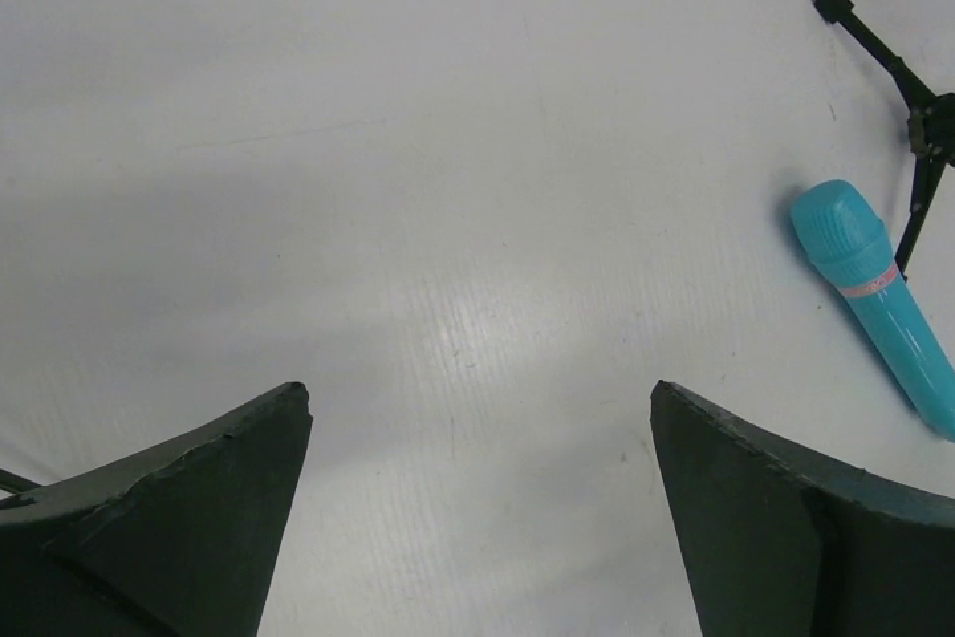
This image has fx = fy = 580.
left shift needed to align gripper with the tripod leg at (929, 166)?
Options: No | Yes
No

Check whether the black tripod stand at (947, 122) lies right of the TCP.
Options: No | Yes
Yes

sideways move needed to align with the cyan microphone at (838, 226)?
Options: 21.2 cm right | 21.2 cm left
21.2 cm right

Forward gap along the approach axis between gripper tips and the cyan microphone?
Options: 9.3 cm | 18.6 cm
18.6 cm

